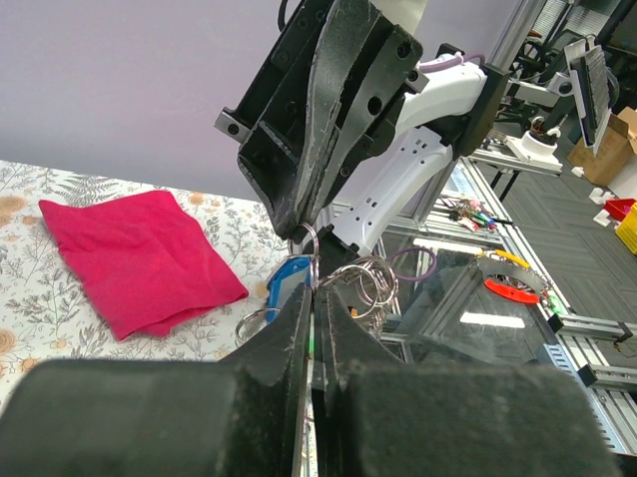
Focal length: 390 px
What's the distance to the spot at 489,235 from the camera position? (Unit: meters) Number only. 0.947
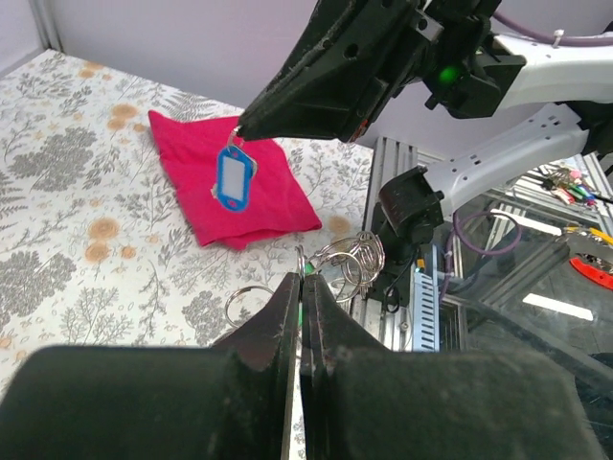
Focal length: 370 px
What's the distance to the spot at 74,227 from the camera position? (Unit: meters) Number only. 0.515
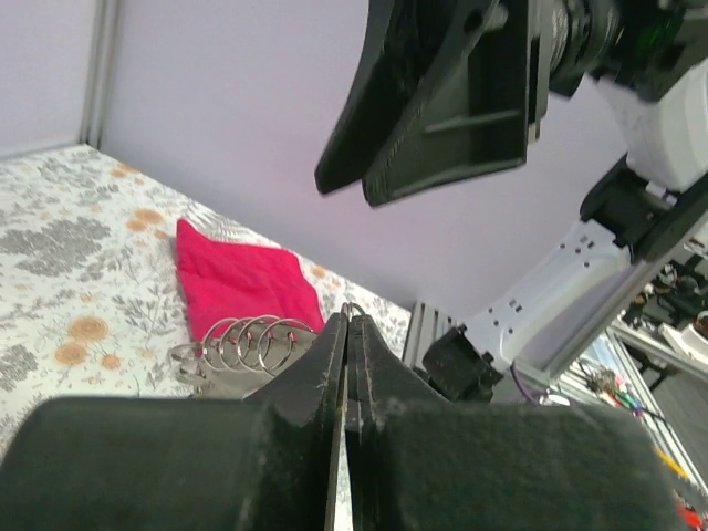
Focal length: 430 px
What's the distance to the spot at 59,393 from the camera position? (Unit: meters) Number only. 0.410
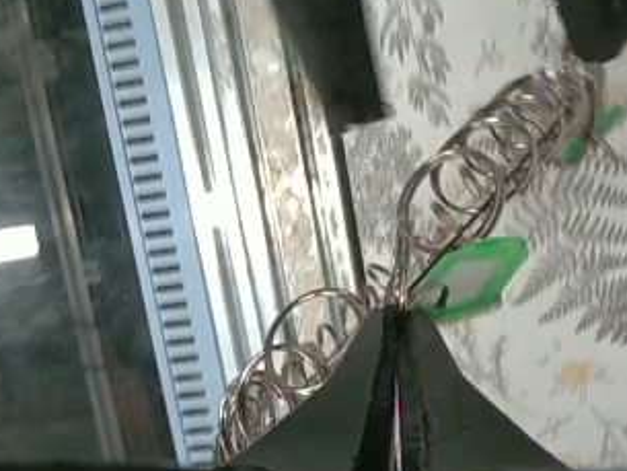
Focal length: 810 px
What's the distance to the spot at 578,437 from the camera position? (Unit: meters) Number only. 0.450
